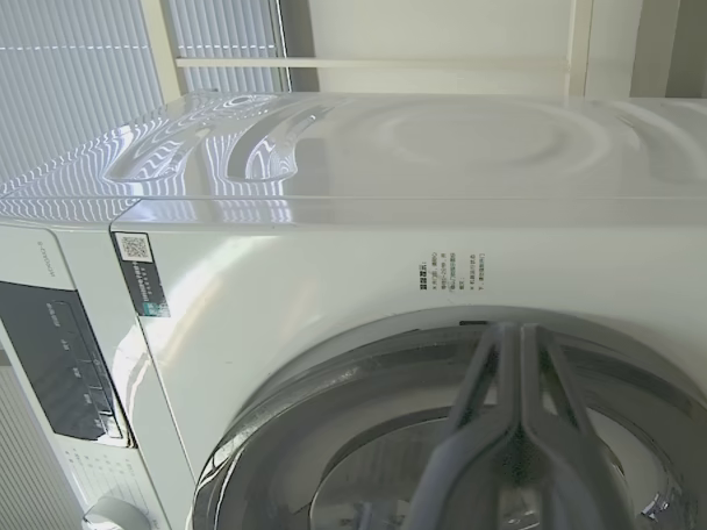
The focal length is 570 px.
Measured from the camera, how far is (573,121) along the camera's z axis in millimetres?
503

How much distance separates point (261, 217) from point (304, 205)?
2.9 centimetres

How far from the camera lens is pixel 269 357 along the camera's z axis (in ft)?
1.494

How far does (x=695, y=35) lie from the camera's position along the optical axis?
0.857 meters

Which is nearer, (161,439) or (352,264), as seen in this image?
(352,264)

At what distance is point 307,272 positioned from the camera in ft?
1.336

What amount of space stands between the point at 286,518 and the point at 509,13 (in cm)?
92.1

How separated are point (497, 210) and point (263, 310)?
0.586 feet

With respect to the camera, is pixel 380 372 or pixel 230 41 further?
pixel 230 41

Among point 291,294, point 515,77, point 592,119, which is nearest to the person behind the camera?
point 291,294

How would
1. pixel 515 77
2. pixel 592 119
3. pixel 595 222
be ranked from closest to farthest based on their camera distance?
1. pixel 595 222
2. pixel 592 119
3. pixel 515 77

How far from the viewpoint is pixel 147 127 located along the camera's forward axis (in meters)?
0.587

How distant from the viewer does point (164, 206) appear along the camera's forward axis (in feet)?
1.417

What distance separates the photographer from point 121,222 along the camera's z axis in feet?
1.362

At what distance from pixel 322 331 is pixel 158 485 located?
221mm

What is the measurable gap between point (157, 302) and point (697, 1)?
0.923m

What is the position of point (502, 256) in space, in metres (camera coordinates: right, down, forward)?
(0.099, -0.006, 0.377)

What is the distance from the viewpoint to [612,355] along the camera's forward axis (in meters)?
0.351

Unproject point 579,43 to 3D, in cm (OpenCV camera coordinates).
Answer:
(41.2, -41.5, 99.1)

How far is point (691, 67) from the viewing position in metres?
0.885

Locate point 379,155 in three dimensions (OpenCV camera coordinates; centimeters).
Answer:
(2.1, -8.9, 47.2)

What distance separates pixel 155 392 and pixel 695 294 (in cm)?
41.1
